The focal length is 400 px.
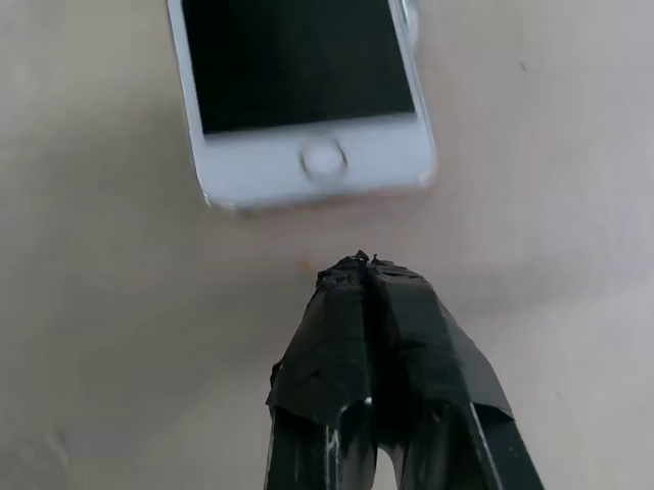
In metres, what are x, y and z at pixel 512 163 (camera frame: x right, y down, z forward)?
(0.056, -0.024, 0.118)

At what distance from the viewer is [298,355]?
2.52 inches

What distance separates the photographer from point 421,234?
11.1cm

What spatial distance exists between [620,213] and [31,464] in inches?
6.79

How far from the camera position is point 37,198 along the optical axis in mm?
97

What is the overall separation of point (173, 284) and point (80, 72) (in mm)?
59

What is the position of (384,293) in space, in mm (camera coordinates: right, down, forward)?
(12, 9, 76)

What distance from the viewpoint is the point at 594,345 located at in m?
0.117

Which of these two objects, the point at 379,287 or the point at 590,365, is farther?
the point at 590,365

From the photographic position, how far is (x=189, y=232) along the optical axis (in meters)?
0.101

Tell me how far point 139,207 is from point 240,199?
0.029 m

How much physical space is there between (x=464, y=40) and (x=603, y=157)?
2.23 inches

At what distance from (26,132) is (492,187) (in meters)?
0.124

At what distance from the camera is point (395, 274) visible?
3.51 inches

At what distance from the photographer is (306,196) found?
9.4cm

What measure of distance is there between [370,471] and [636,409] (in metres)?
0.098

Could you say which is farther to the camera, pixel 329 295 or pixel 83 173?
pixel 83 173

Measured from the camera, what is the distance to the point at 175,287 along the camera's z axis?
98 mm

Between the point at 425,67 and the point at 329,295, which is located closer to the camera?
the point at 329,295

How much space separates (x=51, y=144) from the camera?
9.9 centimetres

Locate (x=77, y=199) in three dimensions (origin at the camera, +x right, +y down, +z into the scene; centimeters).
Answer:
(-6.0, -1.1, 9.8)
